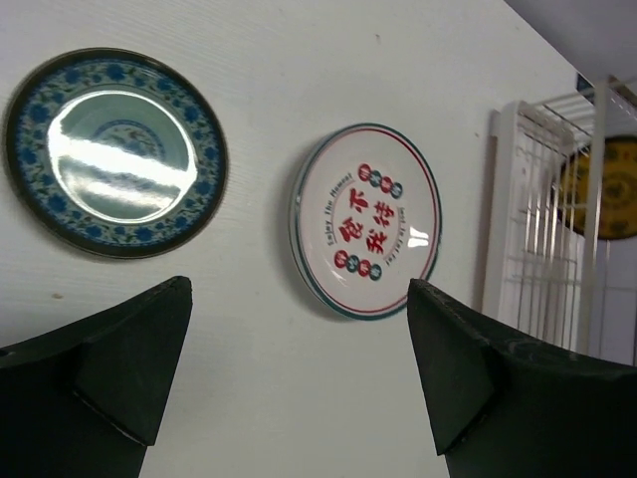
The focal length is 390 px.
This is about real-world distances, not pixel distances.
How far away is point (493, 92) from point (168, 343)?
1.939ft

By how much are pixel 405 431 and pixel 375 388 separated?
81 millimetres

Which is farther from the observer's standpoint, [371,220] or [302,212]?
[371,220]

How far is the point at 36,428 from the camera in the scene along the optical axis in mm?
68

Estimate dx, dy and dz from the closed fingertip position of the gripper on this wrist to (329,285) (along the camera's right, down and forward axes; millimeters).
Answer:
(24, 24, 230)

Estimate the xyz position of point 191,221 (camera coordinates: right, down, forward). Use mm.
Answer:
(-96, -17, 313)

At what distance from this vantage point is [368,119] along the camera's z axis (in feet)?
1.424

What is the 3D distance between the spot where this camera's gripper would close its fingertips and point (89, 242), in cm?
19.4

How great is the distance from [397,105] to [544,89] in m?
0.356

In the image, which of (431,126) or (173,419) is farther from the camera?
(431,126)

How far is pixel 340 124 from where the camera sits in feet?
1.354

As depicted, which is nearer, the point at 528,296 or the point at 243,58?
the point at 243,58

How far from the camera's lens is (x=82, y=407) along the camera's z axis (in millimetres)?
81

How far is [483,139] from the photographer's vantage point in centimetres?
55.1

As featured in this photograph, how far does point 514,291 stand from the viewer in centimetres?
58.0

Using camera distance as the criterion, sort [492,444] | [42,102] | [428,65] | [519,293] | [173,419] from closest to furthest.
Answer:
[492,444]
[42,102]
[173,419]
[428,65]
[519,293]

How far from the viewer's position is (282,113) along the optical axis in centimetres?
37.4

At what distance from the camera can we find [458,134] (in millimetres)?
520

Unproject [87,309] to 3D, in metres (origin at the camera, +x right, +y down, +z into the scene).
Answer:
(-0.167, 0.049, 0.288)

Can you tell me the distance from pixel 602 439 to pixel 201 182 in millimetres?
305

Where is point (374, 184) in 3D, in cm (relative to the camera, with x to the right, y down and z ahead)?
(6.8, -6.2, 41.8)

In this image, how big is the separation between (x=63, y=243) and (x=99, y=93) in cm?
11.1

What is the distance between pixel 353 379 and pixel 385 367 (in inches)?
1.88

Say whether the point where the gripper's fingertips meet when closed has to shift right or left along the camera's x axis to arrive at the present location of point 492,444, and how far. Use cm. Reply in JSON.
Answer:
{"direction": "right", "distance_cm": 4.2}

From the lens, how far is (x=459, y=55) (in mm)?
519

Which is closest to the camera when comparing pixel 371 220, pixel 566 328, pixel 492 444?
pixel 492 444

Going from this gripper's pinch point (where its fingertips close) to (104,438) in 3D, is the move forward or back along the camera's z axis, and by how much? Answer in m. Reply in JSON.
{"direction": "back", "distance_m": 0.060}
